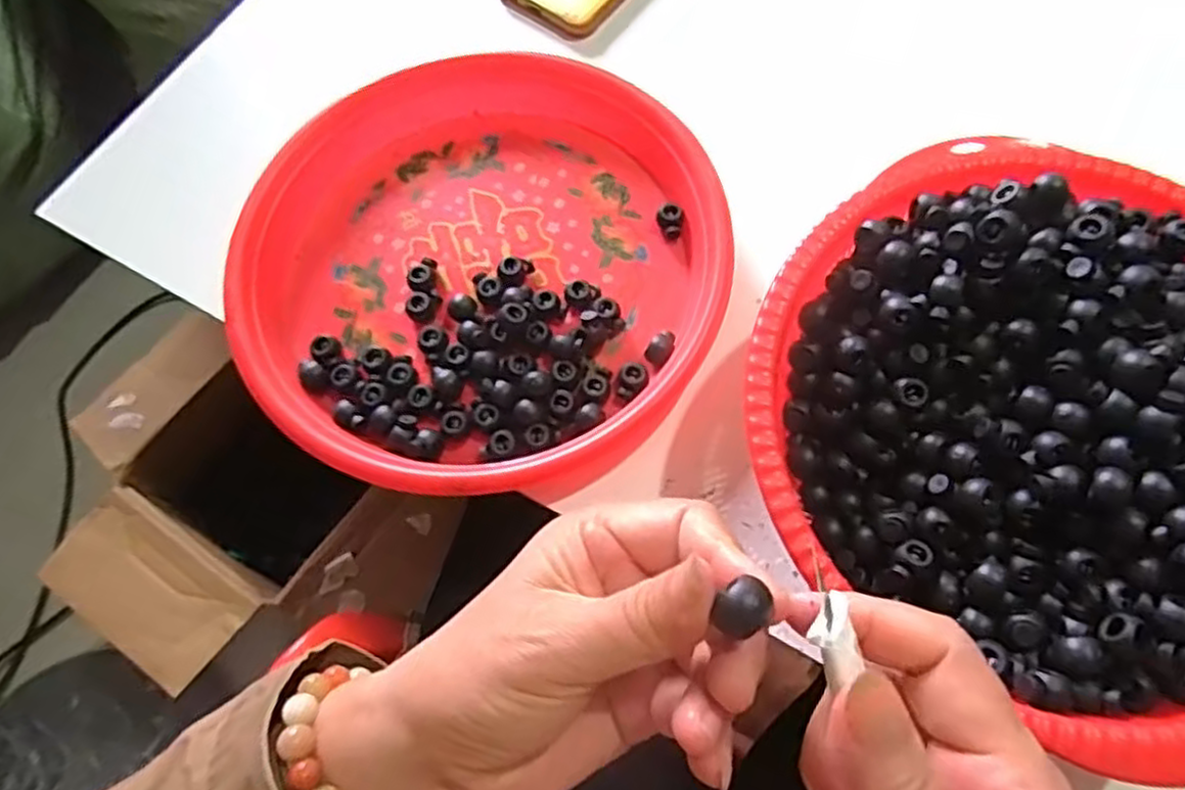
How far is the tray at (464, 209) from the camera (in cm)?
39.5
